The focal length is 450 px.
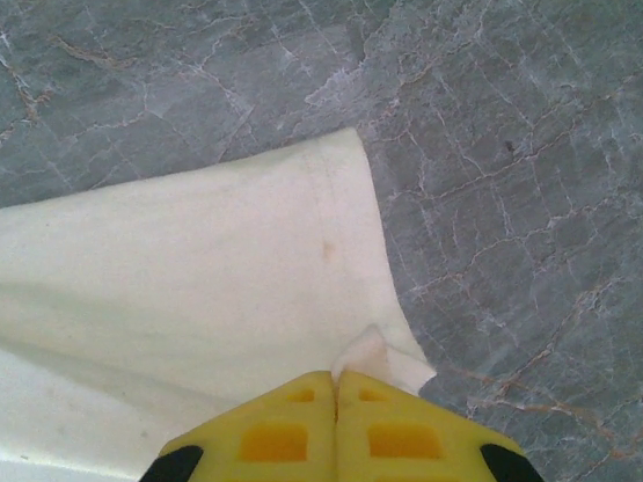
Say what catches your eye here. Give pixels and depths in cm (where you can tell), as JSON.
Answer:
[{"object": "hem", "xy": [322, 217], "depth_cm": 16.7}, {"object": "cloth", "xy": [369, 357]}]

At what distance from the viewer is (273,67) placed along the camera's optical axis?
0.567 ft

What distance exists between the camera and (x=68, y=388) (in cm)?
15.4

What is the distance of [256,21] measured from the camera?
17.0 centimetres

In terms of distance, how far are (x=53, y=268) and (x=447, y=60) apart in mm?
167

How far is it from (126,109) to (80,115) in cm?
1.6

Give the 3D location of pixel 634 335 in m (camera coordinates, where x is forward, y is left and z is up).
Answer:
(0.208, -0.147, -0.045)

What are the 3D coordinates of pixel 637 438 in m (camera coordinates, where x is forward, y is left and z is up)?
(0.215, -0.153, -0.096)

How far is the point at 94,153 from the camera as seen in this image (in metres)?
0.17

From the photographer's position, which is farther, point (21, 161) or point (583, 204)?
point (583, 204)

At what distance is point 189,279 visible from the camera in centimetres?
16.3

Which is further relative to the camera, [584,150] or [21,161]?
[584,150]

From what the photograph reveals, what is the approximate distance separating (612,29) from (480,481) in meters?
0.21

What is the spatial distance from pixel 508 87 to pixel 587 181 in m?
0.06

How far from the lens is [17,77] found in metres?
0.16

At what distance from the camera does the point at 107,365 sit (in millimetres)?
159

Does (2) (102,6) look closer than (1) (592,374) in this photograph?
Yes

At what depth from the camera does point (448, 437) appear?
0.07 metres
